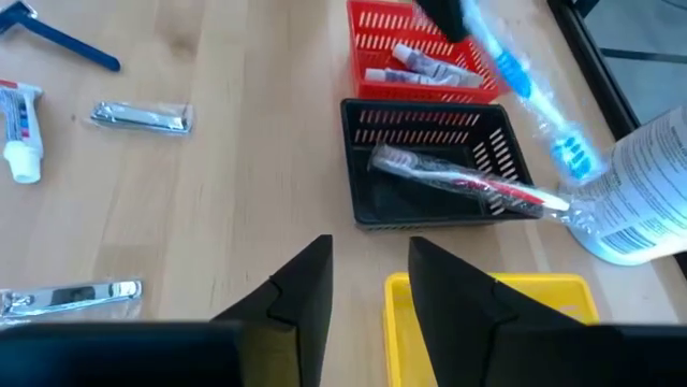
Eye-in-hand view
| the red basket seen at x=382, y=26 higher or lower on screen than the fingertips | Higher. |
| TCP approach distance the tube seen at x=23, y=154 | 15.5 centimetres. |
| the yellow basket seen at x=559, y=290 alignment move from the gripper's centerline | Right 15.3 centimetres; down 10.5 centimetres. |
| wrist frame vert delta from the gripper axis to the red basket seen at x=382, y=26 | Up 9.1 centimetres. |
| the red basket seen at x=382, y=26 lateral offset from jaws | Right 3.2 centimetres. |
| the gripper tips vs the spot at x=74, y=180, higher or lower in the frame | Lower. |
